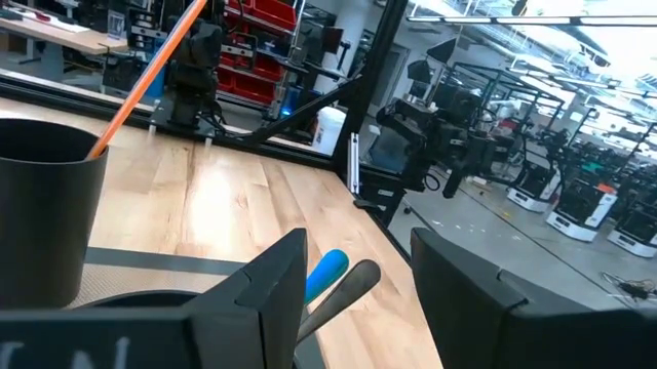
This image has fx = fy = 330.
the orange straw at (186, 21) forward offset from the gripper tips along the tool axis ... 181mm
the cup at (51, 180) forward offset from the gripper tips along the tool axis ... 95mm
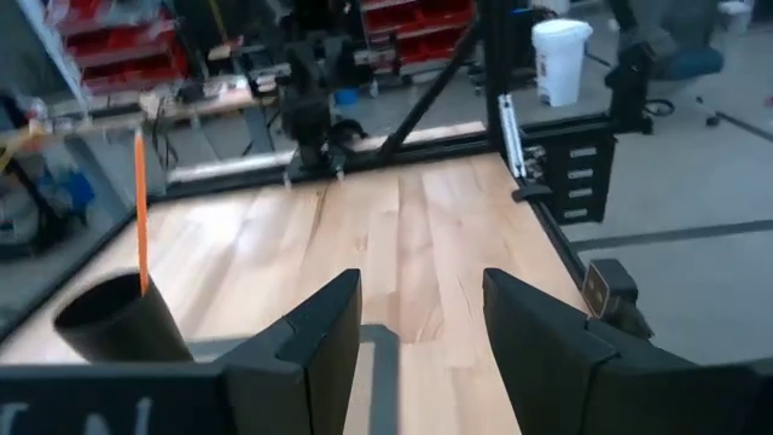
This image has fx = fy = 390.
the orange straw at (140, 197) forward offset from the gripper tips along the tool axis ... 202mm
